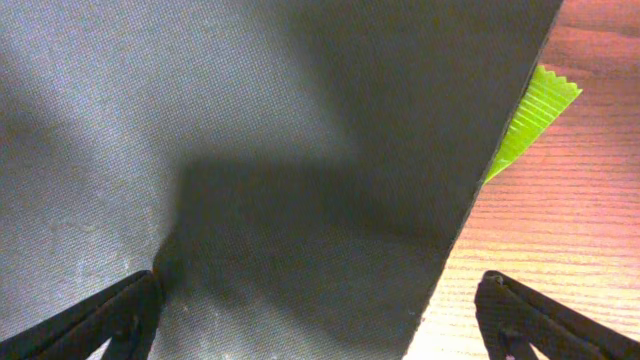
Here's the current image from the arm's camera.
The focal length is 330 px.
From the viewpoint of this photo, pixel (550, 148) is 6.7 inches away.
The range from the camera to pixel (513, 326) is 3.1 inches.
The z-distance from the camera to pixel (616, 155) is 6.6 inches.
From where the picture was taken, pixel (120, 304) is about 3.0 inches away.
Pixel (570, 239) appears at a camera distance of 6.7 inches.
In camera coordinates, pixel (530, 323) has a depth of 2.9 inches.
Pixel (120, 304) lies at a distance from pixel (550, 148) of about 7.8 inches.
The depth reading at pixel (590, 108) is 6.6 inches.
